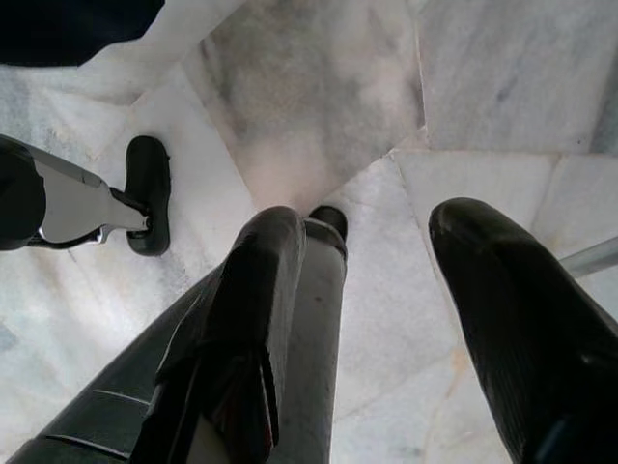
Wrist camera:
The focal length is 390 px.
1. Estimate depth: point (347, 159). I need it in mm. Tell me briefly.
Estimated at 605 millimetres.
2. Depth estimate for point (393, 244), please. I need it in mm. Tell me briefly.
About 616 millimetres.
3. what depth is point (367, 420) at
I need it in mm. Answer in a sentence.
I'd say 674 millimetres.
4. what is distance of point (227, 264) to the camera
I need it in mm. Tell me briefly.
Approximately 76 millimetres.
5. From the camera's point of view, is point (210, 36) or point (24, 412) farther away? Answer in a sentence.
Point (24, 412) is farther.
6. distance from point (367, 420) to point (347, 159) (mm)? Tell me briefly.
446 millimetres
